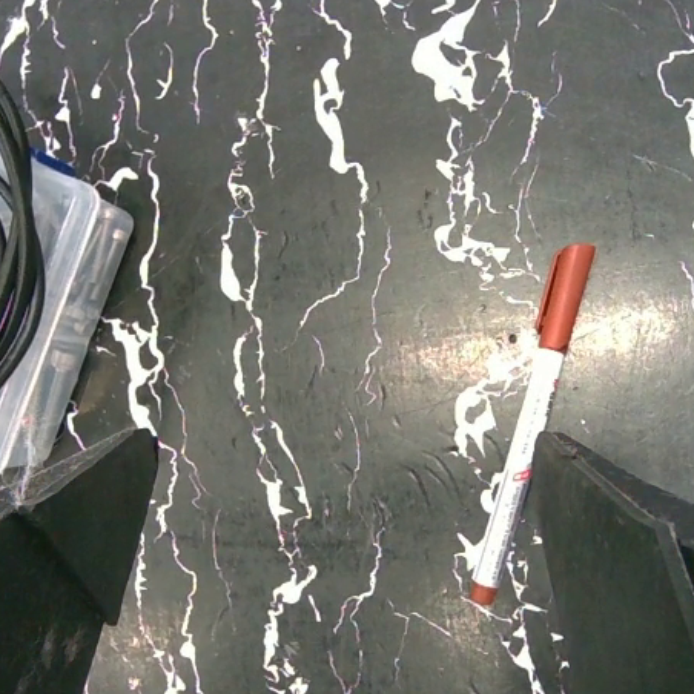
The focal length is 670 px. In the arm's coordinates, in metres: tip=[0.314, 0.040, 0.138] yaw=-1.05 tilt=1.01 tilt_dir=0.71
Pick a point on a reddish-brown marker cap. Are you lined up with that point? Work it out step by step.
Reddish-brown marker cap: pixel (570, 270)
Spot straight below the gripper: (442, 441)
Error right in the picture ≈ 0.052 m
Error up in the picture ≈ 0.063 m
Picture right, in the arm's axes = (cos(yaw), sin(yaw)) = (cos(-1.05), sin(-1.05)) = (0.498, -0.867)
Picture up, in the arm's axes = (-sin(yaw), cos(yaw)) = (0.867, 0.498)
Move = error right * picture right + error up * picture up = 0.052 * (0.498, -0.867) + 0.063 * (0.867, 0.498) = (0.081, -0.014) m
Target = tip + move = (0.314, 0.040) + (0.081, -0.014) = (0.395, 0.026) m
Distance to move = sqrt(0.081^2 + (-0.014)^2) = 0.082 m
Lined up (within 0.02 m)? 0.082 >= 0.02, so no
